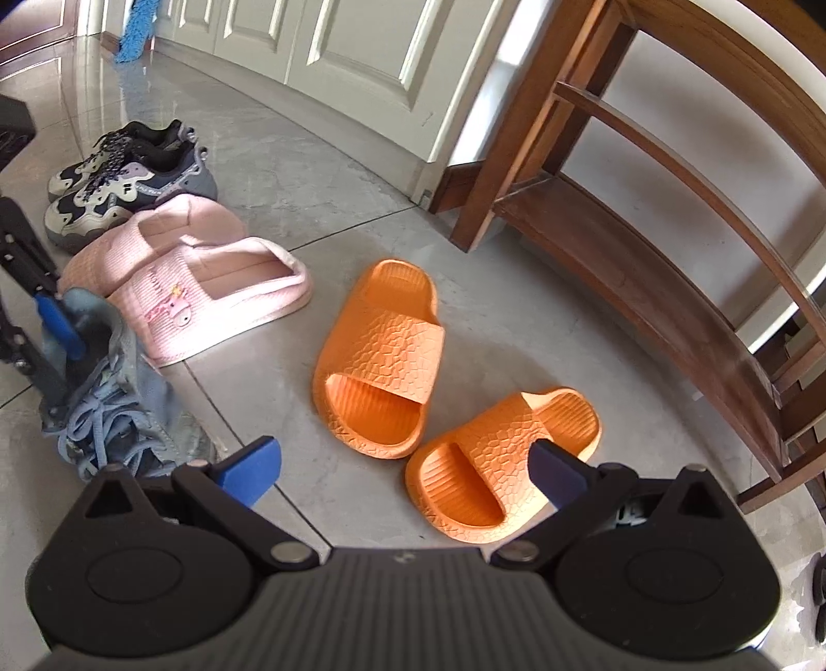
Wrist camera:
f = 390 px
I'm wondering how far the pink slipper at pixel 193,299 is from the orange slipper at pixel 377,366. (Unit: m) 0.17 metres
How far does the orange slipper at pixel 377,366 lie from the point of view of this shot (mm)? 311 millimetres
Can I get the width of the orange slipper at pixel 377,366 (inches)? 4 inches
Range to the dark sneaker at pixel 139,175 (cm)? 32 centimetres
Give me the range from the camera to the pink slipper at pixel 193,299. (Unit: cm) 29 centimetres
